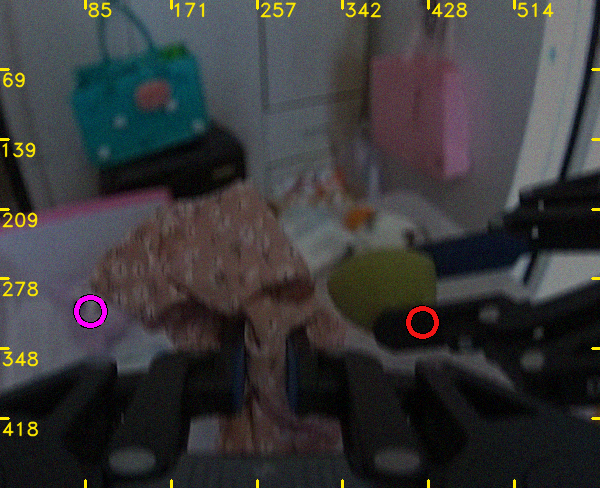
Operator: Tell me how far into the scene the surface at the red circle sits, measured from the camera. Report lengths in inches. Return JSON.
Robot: {"answer_in": 6.0}
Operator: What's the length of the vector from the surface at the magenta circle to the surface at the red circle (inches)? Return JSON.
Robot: {"answer_in": 12.6}
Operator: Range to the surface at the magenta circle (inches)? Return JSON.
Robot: {"answer_in": 14.7}
